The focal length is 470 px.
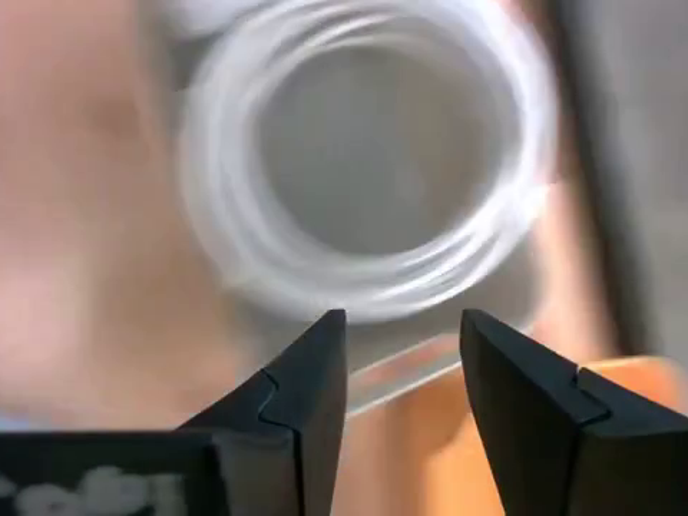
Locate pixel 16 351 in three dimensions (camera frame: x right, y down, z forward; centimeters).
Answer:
(-13.8, 4.0, 20.3)

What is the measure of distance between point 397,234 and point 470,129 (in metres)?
0.074

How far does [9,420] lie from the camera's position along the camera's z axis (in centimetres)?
20.2

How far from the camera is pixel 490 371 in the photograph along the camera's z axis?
91 mm

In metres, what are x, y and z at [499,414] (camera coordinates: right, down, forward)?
(0.030, 0.030, 0.088)

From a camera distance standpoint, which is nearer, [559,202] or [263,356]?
[263,356]

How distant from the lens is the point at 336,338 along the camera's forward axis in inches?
3.52

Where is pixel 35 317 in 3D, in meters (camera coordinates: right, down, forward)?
(-0.132, 0.025, 0.206)

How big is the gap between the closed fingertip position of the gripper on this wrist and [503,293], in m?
0.149

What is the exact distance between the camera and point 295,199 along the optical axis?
9.74 inches

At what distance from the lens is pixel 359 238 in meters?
0.259

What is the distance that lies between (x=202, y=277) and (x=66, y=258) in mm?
58

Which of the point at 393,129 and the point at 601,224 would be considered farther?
the point at 601,224

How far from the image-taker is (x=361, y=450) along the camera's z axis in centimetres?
25.8

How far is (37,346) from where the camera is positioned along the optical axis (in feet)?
0.677

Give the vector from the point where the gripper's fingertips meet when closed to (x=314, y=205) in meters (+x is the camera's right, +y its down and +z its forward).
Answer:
(-0.032, -0.046, 0.142)

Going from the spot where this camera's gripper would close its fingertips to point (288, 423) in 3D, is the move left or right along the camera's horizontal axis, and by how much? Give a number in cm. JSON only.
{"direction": "left", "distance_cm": 2.4}

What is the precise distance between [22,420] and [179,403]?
6.2 centimetres

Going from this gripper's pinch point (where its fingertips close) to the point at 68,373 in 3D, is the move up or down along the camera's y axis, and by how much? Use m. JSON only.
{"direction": "down", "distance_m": 0.032}

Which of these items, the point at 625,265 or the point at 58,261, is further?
the point at 625,265

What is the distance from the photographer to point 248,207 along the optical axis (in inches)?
9.28

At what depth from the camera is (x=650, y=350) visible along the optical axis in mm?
347

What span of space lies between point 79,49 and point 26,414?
0.162m

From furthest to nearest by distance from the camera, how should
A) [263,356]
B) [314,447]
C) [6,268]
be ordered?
[263,356] → [6,268] → [314,447]

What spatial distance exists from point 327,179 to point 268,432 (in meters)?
0.206

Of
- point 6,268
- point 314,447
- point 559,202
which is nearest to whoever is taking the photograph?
point 314,447

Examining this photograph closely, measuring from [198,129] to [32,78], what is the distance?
7.0cm
